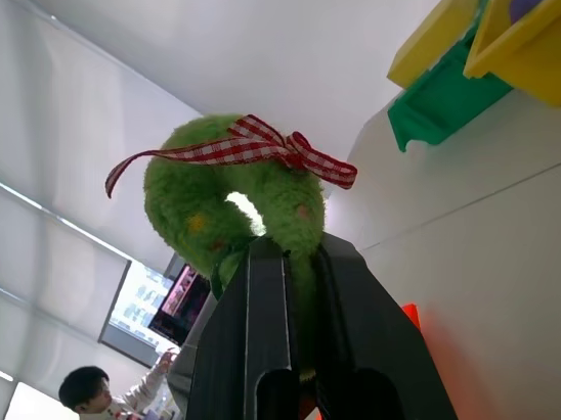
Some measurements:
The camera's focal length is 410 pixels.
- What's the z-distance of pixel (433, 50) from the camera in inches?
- 16.4 inches from the camera.
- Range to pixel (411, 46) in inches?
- Close to 17.2 inches.
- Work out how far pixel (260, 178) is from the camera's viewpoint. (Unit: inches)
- That's 3.9 inches.
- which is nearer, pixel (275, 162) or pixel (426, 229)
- Pixel (275, 162), by the look of it.
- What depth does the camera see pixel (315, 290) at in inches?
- Roughly 3.3 inches.
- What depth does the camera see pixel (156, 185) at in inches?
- It's 4.2 inches away.
